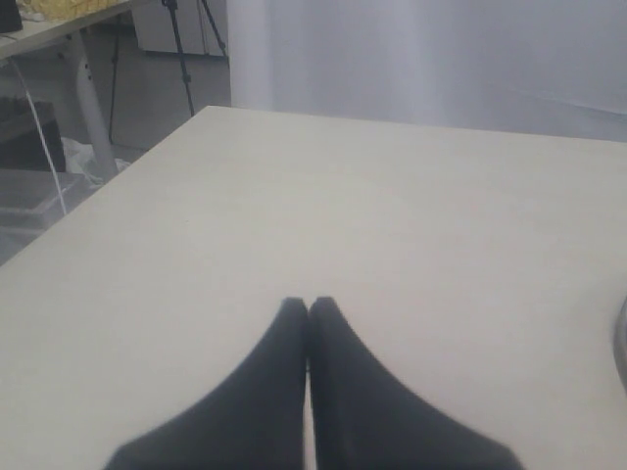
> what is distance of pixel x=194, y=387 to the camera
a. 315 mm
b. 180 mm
a
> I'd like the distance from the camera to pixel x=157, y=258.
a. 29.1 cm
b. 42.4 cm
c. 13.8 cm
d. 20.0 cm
b
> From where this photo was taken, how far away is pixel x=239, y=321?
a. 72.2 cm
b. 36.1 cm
b
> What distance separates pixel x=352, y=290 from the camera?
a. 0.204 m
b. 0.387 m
b
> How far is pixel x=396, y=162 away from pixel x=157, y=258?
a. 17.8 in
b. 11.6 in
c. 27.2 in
b
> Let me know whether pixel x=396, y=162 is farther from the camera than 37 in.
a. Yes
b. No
b
